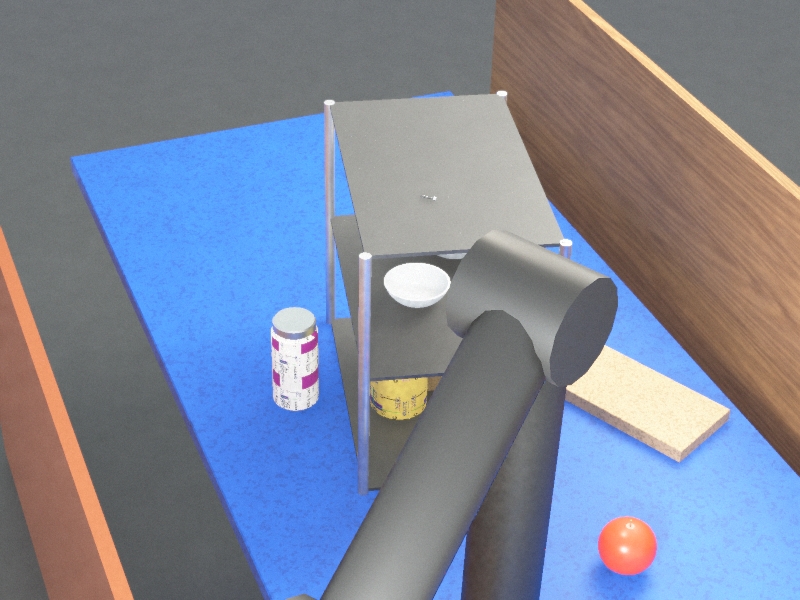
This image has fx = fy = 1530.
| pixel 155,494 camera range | 300 cm |
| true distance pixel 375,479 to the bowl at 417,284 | 27 cm |
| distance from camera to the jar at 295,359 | 214 cm |
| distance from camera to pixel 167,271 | 248 cm |
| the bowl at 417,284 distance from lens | 212 cm |
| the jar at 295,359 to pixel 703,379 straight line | 61 cm |
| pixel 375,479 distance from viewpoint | 208 cm |
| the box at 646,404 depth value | 220 cm |
